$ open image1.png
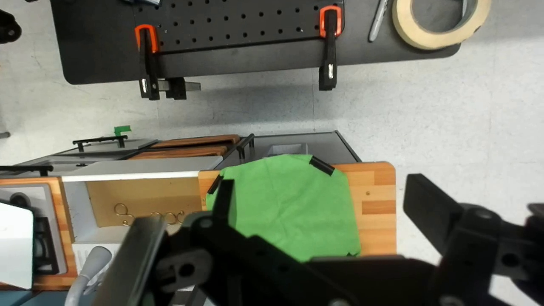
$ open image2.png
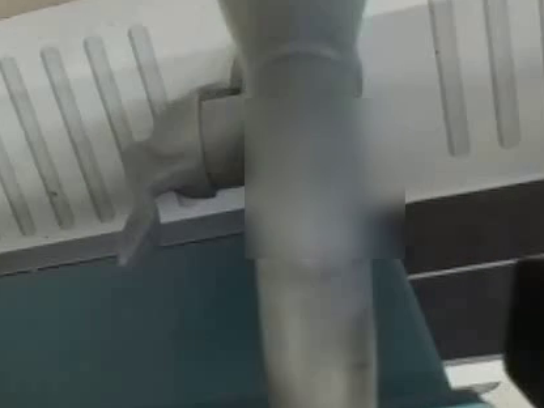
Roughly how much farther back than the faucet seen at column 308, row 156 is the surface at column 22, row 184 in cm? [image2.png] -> Around 24.3 centimetres
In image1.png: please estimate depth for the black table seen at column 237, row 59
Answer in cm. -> Around 49.2 centimetres
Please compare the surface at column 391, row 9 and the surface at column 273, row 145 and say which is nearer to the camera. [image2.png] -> The surface at column 273, row 145
